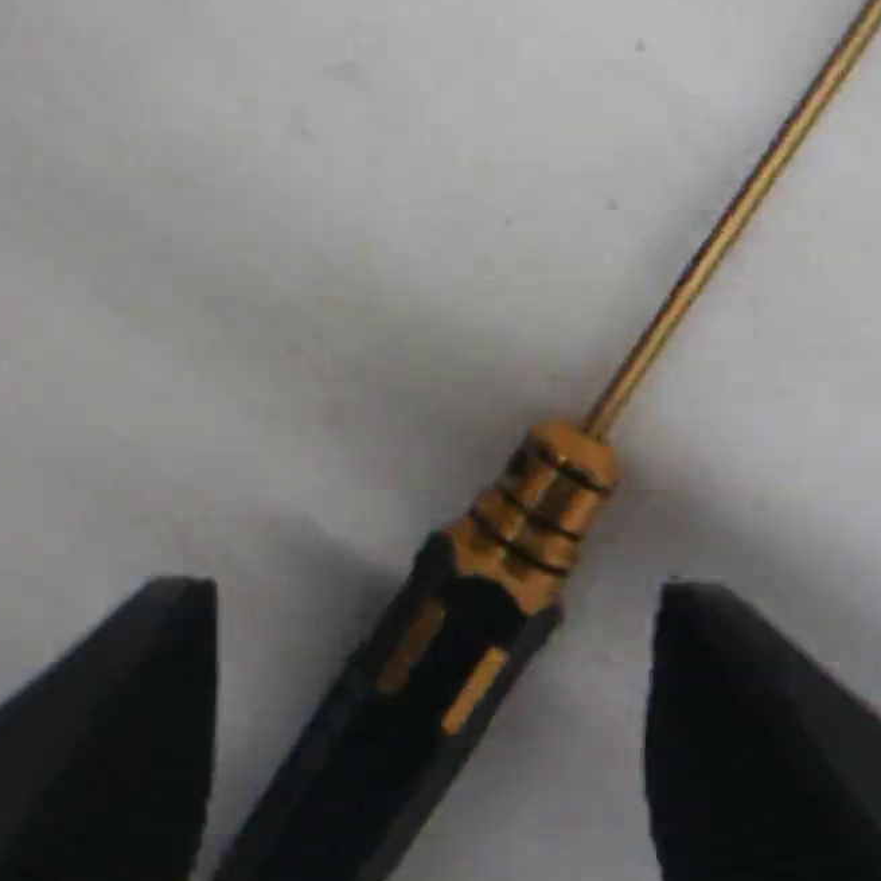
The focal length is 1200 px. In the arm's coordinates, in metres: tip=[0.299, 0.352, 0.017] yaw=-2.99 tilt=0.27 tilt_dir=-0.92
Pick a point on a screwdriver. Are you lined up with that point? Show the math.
Screwdriver: pixel (476, 624)
Where the gripper would land: (451, 610)
Gap right in the picture: about 0.003 m
Gap up in the picture: about -0.001 m
Picture right, in the arm's axes = (cos(yaw), sin(yaw)) = (cos(-2.99), sin(-2.99)) = (-0.989, -0.151)
Picture up, in the arm's axes = (-sin(yaw), cos(yaw)) = (0.151, -0.989)
Move = gap right * picture right + gap up * picture up = 0.003 * (-0.989, -0.151) + (-0.001) * (0.151, -0.989) = (-0.003, 0.001) m
New position = tip + move = (0.299, 0.352) + (-0.003, 0.001) = (0.296, 0.353) m
Distance to move = sqrt((-0.003)^2 + 0.001^2) = 0.003 m
Lined up (within 0.02 m)? 0.003 < 0.02, so yes
